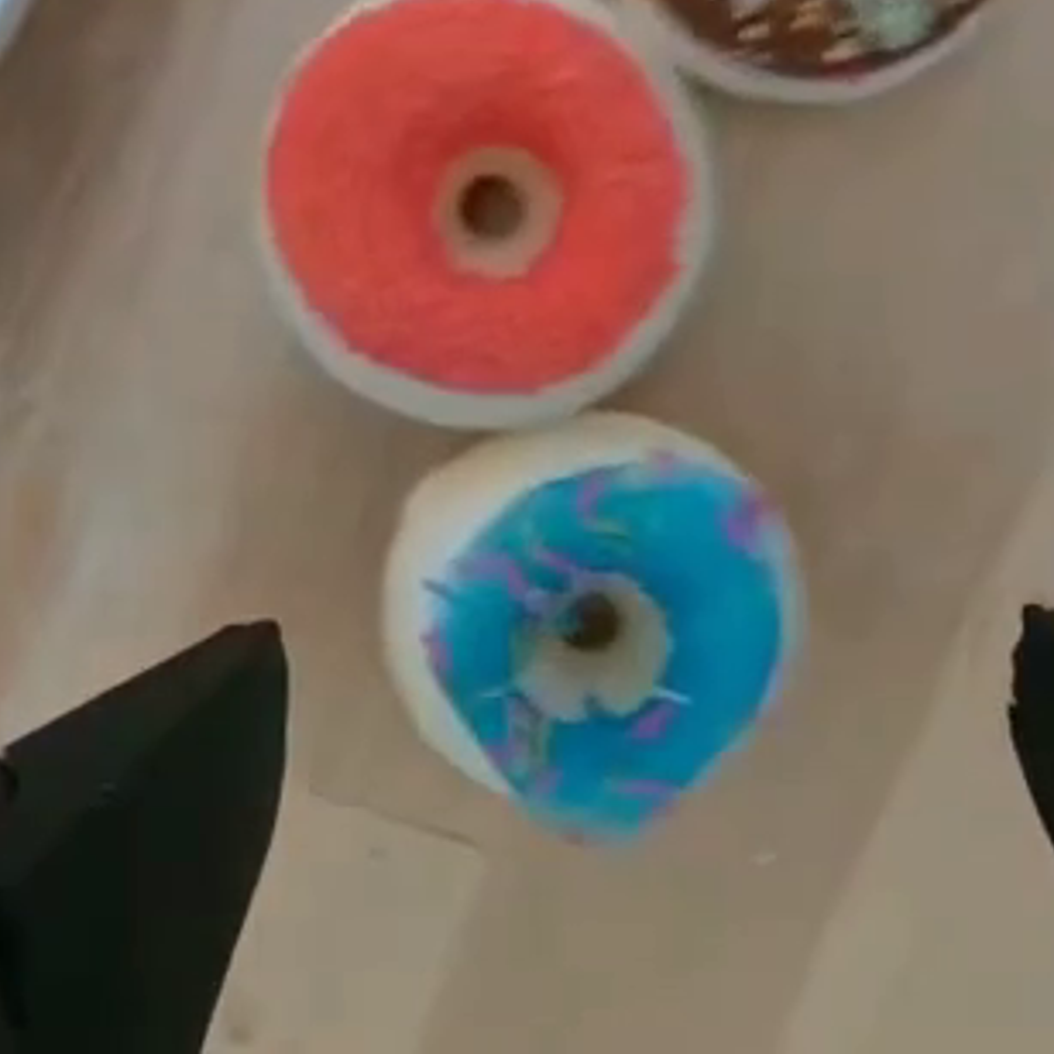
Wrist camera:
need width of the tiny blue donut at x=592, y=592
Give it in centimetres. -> 4.8 centimetres
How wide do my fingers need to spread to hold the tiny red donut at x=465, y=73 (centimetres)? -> 4.3 centimetres
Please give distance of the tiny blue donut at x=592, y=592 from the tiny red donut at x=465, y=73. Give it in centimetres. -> 5.7 centimetres
